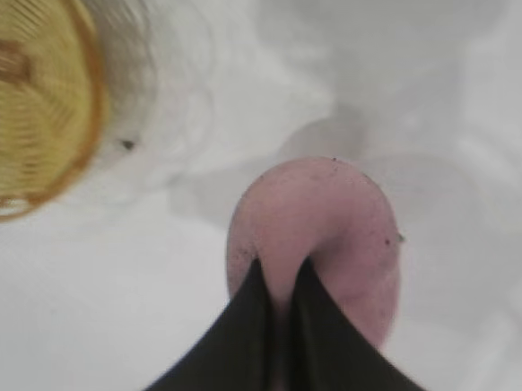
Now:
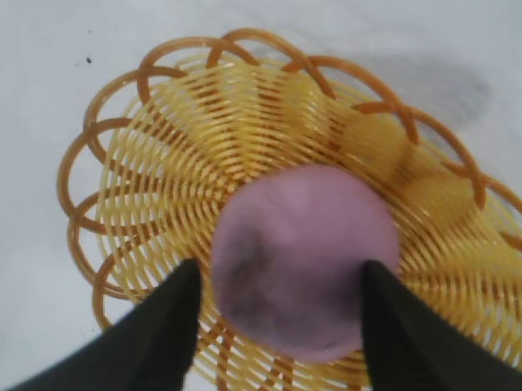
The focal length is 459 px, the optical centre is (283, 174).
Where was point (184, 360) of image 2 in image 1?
on the gripper
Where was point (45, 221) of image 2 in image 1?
out of view
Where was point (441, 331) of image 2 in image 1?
on the gripper
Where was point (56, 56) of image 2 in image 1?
out of view
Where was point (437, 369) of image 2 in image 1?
on the gripper
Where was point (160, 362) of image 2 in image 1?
on the gripper
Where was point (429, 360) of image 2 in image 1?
on the gripper
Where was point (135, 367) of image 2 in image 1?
on the gripper
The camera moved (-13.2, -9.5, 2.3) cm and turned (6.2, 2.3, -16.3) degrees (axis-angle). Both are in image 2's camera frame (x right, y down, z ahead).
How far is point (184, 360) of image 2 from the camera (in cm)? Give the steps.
In image 1: it moves with the camera, so can't triangulate
Estimated depth: about 10.2 cm
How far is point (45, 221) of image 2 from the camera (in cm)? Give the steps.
In image 1: out of view, so can't triangulate
Estimated depth: about 22.6 cm
